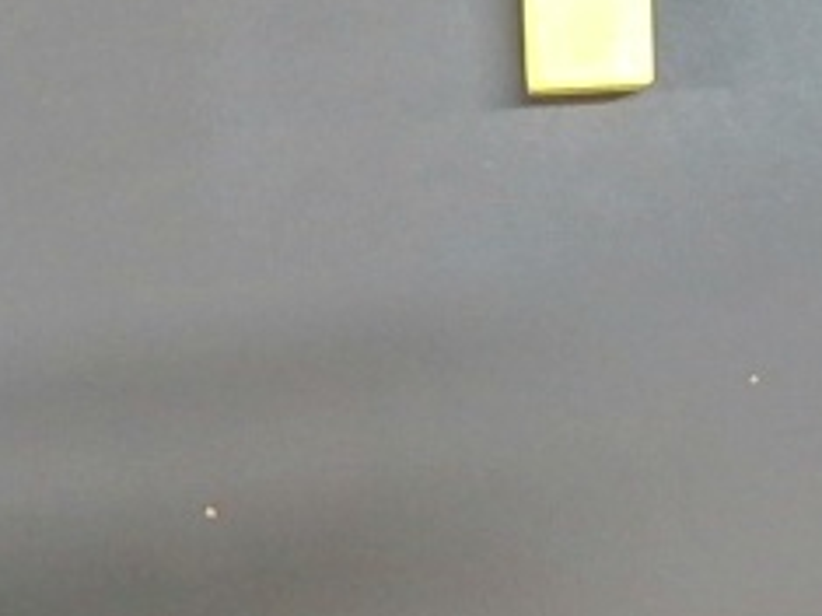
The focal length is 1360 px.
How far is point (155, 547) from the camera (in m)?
0.597
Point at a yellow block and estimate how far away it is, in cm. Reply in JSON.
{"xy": [589, 19], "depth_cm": 51.4}
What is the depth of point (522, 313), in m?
0.576
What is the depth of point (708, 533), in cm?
58.6
